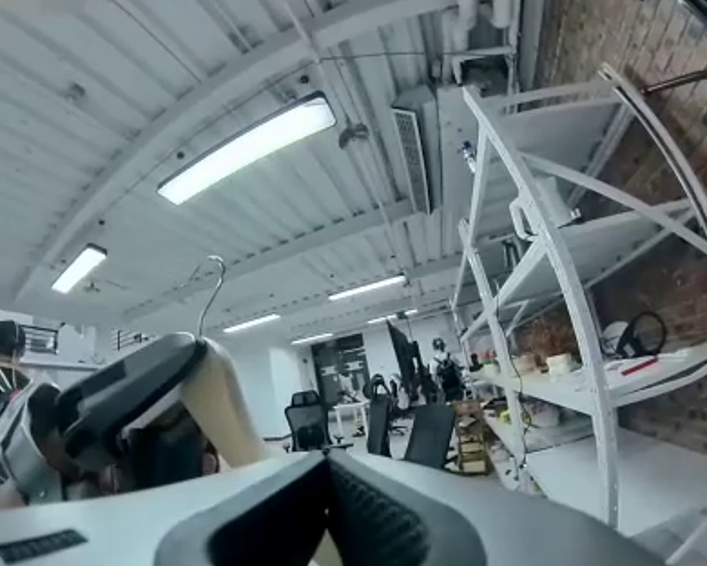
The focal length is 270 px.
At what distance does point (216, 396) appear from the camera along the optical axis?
0.151 metres

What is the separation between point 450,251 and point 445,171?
8.158ft

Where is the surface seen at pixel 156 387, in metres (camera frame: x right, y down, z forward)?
(-0.126, 0.064, 0.142)

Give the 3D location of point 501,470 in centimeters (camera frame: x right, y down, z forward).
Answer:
(133.0, 157.7, 193.1)

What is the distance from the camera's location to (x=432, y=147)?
1.960 metres

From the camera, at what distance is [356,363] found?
4212mm

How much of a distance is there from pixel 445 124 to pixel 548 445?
2057 millimetres

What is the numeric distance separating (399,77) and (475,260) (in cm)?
128.4

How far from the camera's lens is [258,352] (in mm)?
4025

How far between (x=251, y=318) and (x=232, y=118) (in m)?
3.037

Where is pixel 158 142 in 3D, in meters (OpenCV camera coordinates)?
(-1.176, -0.915, 1.403)

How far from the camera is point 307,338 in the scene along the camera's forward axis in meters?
4.202

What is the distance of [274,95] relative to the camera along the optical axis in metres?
1.571

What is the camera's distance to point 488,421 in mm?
2344

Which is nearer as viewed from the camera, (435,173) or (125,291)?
(435,173)

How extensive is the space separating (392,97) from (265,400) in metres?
3.925

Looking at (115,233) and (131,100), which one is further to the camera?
(115,233)

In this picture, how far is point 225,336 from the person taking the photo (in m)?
4.107

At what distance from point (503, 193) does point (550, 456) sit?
136.0 cm

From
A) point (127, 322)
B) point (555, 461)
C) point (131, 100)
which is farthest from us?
point (127, 322)

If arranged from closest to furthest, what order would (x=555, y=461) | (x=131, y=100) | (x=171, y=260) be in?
(x=555, y=461) < (x=131, y=100) < (x=171, y=260)

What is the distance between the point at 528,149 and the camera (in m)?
0.970

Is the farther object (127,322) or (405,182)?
(127,322)
